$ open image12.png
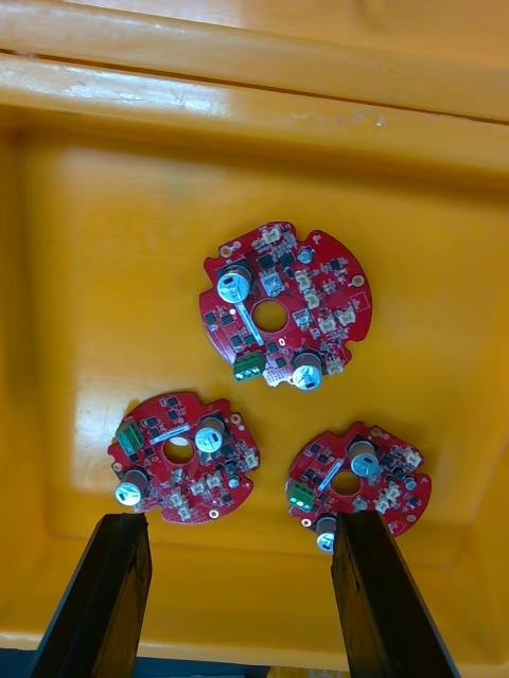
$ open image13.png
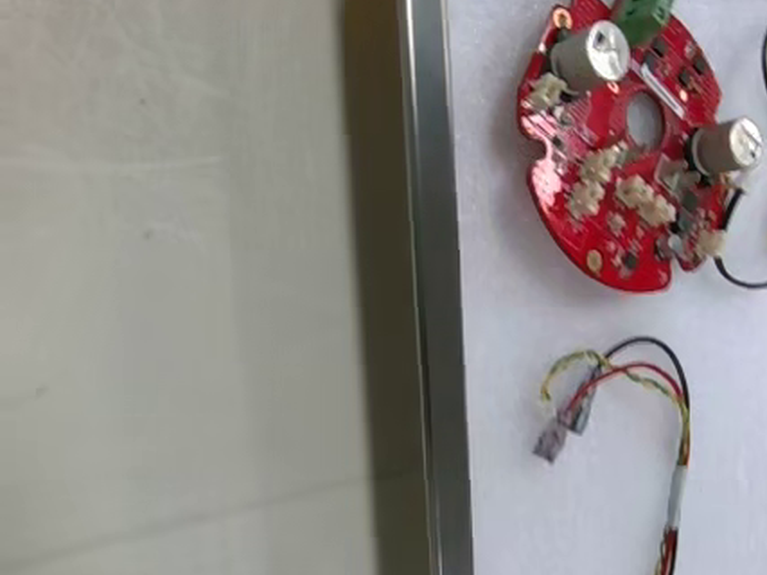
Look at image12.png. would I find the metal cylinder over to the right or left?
left
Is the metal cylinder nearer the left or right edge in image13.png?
right
